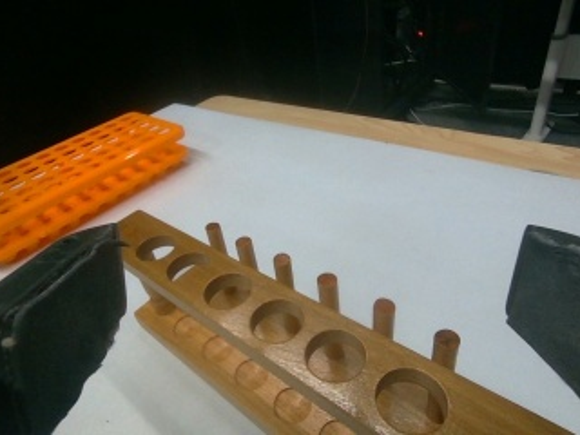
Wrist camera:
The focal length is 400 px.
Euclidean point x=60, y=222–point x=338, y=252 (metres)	0.27
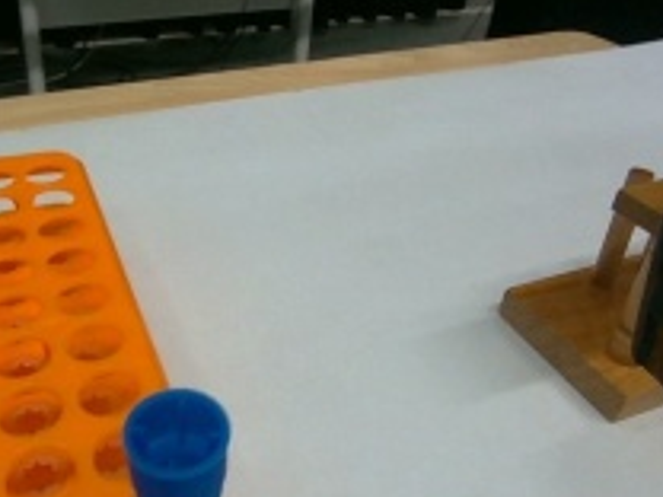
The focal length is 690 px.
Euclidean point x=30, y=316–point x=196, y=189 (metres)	0.17
